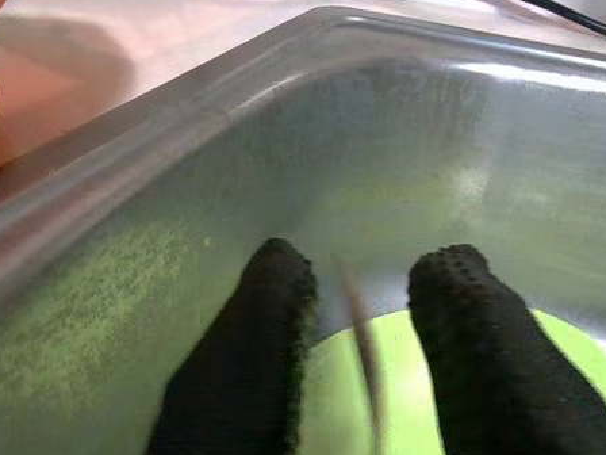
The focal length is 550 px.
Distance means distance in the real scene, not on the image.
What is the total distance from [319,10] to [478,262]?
0.877ft

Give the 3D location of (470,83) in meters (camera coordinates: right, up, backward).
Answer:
(0.087, 0.075, -0.277)

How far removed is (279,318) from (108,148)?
0.118 meters

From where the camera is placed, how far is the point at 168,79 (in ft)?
0.768

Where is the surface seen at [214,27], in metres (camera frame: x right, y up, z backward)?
(-0.049, 0.111, -0.302)

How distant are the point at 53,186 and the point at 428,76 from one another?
195 mm

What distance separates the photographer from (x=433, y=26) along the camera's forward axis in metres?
0.301

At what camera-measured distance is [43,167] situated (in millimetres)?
159

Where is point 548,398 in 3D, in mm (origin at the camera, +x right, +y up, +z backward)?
(28, -20, -61)

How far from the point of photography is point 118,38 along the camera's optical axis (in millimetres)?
277

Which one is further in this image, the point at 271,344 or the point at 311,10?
the point at 311,10

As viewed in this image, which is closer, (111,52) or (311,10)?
(111,52)

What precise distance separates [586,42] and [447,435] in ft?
1.007

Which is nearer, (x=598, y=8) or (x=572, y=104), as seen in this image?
(x=572, y=104)

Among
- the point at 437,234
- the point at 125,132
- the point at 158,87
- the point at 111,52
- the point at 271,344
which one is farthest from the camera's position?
the point at 437,234

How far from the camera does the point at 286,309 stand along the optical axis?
0.081 m

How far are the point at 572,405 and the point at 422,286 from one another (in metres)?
0.038

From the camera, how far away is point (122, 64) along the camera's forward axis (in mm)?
247

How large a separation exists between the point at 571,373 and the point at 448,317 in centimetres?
2.0

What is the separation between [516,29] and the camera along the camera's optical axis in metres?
0.325

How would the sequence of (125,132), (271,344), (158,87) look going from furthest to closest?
(158,87) > (125,132) > (271,344)

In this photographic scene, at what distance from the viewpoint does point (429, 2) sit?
0.360m

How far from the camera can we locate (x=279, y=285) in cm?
8.9
